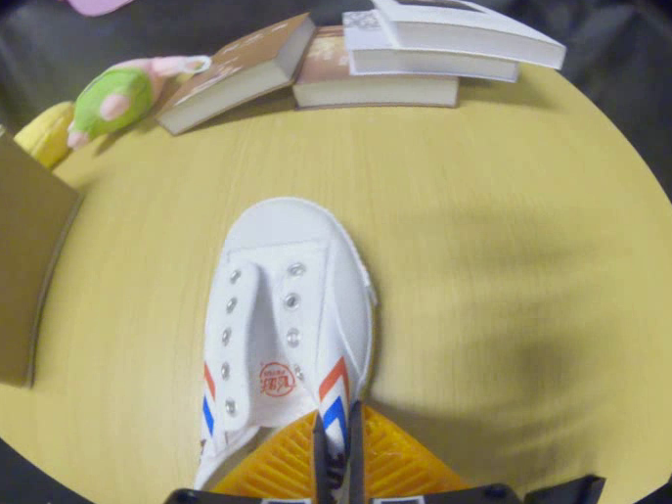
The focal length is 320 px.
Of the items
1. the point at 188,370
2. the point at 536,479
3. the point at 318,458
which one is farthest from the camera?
the point at 188,370

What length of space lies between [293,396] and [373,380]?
0.051 metres

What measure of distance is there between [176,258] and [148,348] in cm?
8.5

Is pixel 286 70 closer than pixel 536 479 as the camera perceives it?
No

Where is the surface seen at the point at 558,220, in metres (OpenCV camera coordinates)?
(0.164, -0.033, 0.198)

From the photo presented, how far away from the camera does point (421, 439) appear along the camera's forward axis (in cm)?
14.9

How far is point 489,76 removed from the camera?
24.2 cm

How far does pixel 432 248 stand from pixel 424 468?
15.4 cm

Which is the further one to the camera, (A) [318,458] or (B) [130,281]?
(B) [130,281]

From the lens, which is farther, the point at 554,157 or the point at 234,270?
the point at 554,157

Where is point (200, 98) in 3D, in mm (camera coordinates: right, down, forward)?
(-141, -190, 280)

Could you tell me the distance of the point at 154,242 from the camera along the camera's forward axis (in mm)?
251

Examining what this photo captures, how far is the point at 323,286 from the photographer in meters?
0.156

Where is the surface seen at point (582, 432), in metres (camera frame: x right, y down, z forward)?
(0.161, 0.125, 0.128)

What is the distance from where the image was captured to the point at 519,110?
265 millimetres

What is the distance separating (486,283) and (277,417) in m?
0.152

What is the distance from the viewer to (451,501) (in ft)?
0.181

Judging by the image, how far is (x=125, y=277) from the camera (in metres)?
0.239

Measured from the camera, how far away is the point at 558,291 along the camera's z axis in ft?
0.571

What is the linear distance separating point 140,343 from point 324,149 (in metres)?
0.236

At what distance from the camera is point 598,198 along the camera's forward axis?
202 millimetres

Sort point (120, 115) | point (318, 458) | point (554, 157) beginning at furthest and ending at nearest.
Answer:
point (120, 115) → point (554, 157) → point (318, 458)

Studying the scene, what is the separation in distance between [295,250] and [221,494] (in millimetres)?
135
